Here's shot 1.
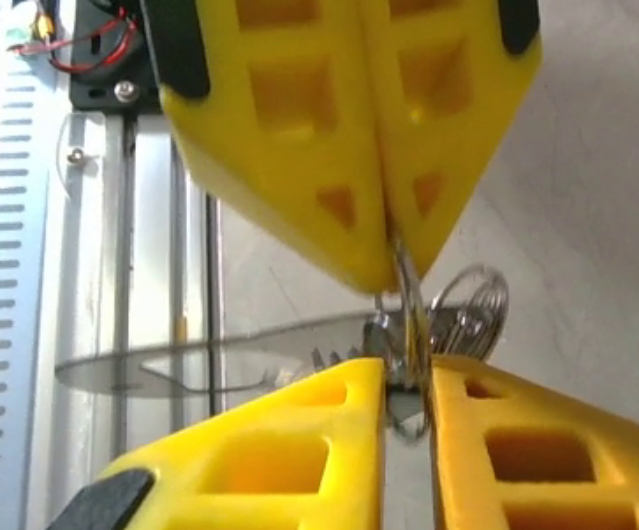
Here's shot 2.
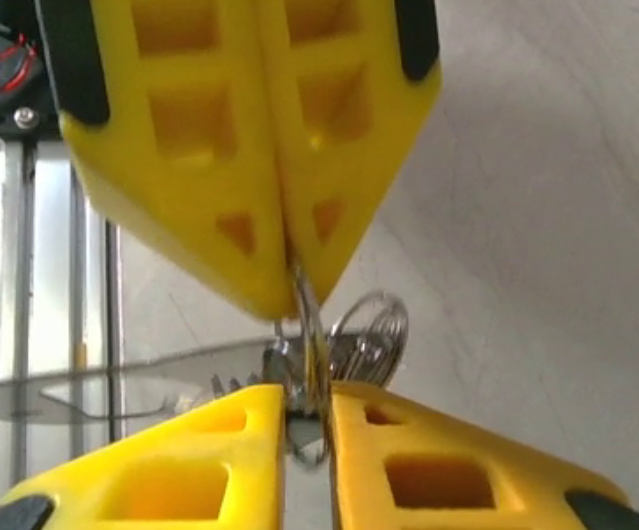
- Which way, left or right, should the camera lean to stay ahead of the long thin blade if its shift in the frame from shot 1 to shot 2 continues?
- left
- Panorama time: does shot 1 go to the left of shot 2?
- yes
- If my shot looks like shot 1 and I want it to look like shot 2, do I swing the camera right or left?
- right
